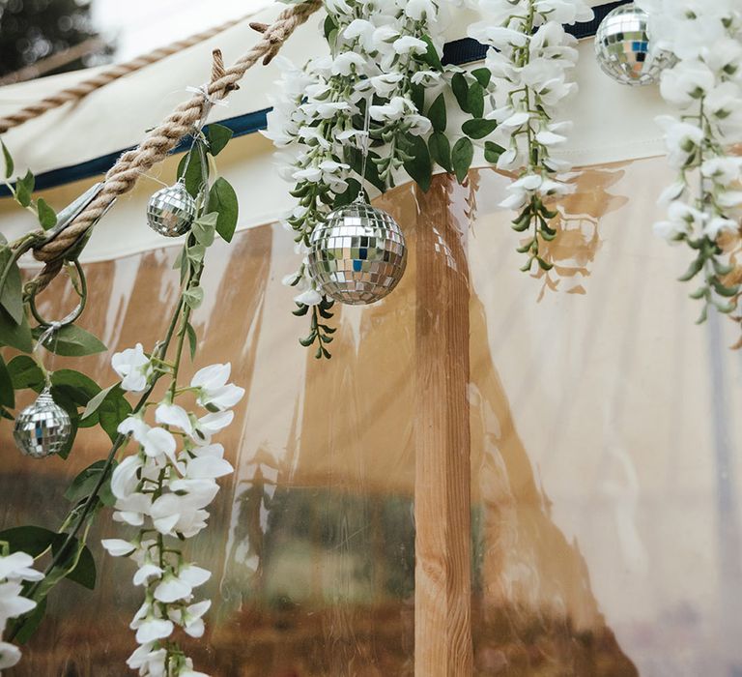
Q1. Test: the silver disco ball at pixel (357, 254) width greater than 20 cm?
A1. no

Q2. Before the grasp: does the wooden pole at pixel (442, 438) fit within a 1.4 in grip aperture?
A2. no

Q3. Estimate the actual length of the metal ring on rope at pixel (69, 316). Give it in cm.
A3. around 8.2 cm

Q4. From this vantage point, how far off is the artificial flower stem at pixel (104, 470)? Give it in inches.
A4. About 45.0 in.

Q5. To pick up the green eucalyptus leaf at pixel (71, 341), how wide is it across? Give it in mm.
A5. That'd be about 34 mm.

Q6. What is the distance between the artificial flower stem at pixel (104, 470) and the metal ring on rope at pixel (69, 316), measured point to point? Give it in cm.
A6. ~17.8 cm

